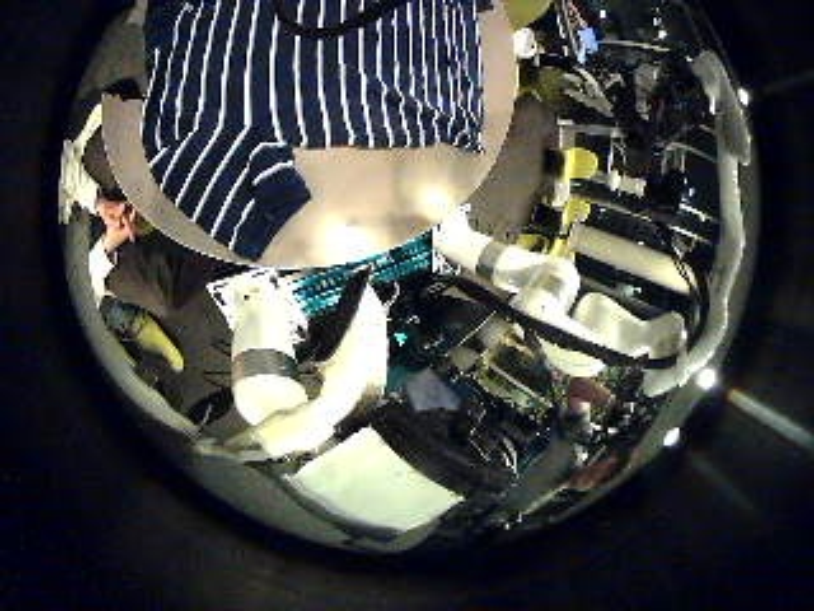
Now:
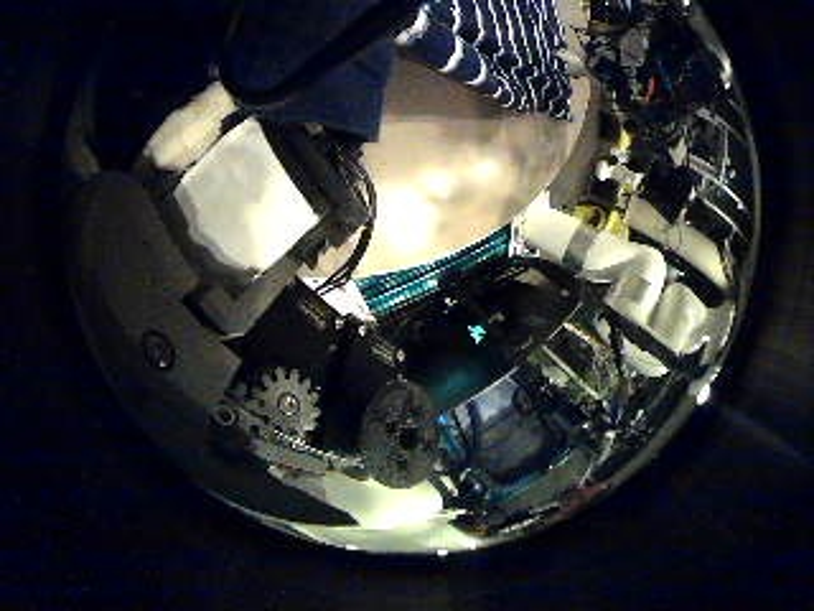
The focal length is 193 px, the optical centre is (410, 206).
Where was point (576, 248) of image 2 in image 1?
[486, 260]
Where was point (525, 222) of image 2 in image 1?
[444, 241]
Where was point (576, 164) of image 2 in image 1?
[517, 195]
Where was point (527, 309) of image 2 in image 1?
[448, 317]
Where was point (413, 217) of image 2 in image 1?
[330, 224]
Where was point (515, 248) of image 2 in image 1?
[438, 265]
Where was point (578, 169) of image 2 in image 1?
[522, 199]
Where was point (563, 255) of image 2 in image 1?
[476, 267]
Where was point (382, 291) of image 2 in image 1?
[312, 294]
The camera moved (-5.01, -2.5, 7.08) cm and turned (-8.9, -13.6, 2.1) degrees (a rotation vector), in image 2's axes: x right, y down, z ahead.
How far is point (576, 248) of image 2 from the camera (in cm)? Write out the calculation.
Match in image 1: (486, 260)
Lens distortion: too large to triangulate
Estimated depth ≈ 27.0 cm
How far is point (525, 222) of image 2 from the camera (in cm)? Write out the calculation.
Match in image 1: (444, 241)
Lens distortion: too large to triangulate
Estimated depth ≈ 37.0 cm
